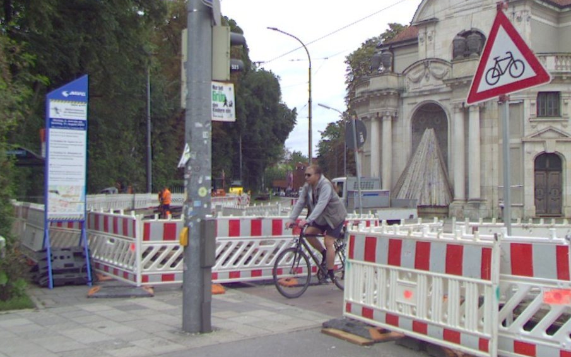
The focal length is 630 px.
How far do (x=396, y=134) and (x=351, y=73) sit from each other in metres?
41.6

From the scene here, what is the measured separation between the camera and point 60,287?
8.95 m

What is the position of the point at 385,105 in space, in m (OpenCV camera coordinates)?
(5.87, -4.15, 36.98)

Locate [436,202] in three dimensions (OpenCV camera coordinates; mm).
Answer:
(8077, 1264, 33661)

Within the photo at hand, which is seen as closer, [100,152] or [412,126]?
[412,126]

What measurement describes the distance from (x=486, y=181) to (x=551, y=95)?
6.44 m

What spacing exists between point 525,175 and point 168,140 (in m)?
33.5

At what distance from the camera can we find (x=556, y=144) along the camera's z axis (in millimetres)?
31687

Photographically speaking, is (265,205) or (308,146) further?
(308,146)

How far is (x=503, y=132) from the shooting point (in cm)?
3275

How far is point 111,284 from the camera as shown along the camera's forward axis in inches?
369

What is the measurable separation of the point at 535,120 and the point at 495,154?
2.51 metres

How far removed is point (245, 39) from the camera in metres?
6.70

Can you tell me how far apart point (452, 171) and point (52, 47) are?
864 inches

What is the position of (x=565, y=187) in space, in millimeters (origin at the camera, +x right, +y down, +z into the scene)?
(14134, 417, 32026)

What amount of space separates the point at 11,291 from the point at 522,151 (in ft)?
95.0

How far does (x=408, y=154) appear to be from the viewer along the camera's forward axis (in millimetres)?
36780

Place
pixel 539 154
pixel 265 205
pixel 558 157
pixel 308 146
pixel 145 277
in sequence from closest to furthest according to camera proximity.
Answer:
pixel 145 277 → pixel 265 205 → pixel 539 154 → pixel 308 146 → pixel 558 157

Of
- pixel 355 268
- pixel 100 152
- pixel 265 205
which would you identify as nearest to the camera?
pixel 355 268

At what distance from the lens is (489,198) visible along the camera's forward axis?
33.0 metres

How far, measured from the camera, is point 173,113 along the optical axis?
56.8 metres

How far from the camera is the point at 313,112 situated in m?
35.2

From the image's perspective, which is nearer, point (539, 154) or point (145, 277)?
point (145, 277)
